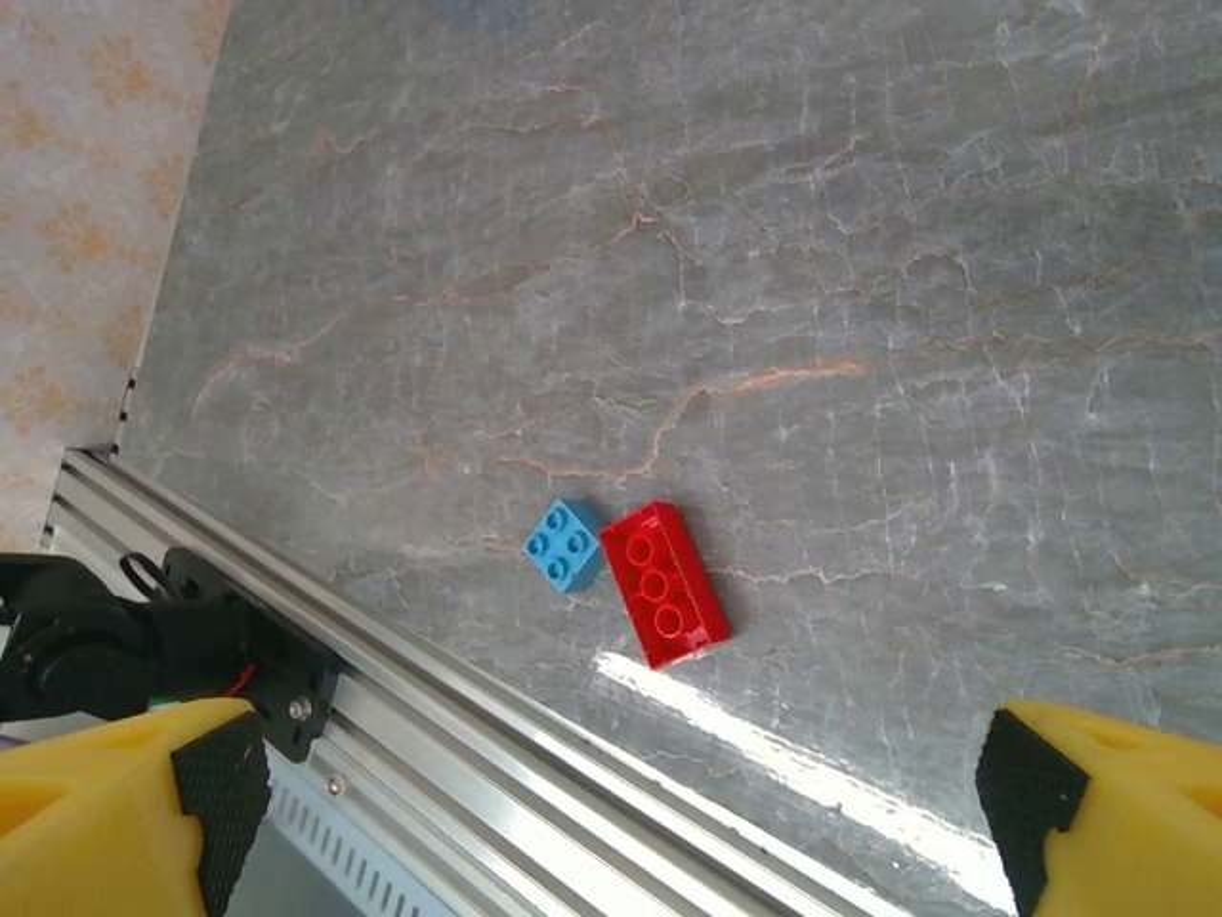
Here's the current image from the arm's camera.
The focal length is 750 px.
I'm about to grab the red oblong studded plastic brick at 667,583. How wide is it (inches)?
roughly 1.5 in

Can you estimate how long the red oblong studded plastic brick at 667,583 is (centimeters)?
6.3 cm, roughly.

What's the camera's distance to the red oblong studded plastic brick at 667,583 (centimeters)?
Approximately 31.1 cm.

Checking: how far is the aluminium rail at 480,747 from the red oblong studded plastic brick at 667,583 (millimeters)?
About 152 mm.

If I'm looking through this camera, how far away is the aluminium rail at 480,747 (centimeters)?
The camera is 38.3 cm from the aluminium rail at 480,747.

